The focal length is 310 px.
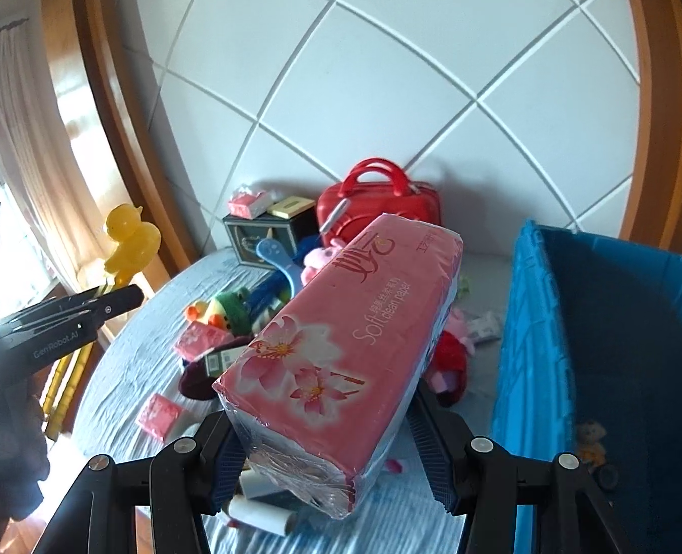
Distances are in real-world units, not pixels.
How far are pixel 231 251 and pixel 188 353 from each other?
595 mm

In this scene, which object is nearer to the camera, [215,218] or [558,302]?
[558,302]

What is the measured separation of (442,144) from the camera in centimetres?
70.6

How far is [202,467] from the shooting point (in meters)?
0.063

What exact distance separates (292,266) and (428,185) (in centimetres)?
37.5

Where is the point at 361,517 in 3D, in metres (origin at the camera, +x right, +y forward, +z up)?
(0.034, 0.367, -0.362)

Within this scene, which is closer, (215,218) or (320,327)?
(320,327)

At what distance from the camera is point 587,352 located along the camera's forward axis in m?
0.436

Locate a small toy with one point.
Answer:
(590,442)

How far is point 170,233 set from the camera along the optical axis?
41.61 inches

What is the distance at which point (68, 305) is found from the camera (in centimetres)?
17.5

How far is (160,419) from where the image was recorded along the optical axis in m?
0.502

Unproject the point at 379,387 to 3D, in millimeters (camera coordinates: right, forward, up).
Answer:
(10, 73, -27)

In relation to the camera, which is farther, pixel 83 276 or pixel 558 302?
pixel 83 276

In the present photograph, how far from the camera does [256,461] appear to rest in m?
0.090

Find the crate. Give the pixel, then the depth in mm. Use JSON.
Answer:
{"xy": [532, 362], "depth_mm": 243}

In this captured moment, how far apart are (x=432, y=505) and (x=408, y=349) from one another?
0.444 meters

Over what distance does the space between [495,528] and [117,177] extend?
128.8 cm

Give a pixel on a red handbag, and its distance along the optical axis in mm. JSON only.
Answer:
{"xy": [381, 201], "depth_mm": 685}

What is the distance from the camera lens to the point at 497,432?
30.9 centimetres
